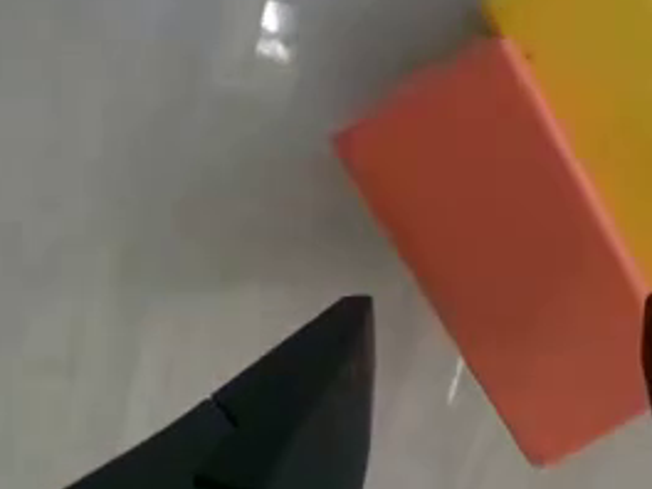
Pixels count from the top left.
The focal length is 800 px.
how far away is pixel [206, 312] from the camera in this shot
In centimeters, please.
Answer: I'd say 15.1 cm.
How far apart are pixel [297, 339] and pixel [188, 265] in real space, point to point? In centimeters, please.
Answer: approx 6.0 cm
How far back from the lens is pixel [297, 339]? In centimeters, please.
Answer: 9.3 cm from the camera.
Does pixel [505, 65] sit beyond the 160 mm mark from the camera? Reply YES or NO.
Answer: NO
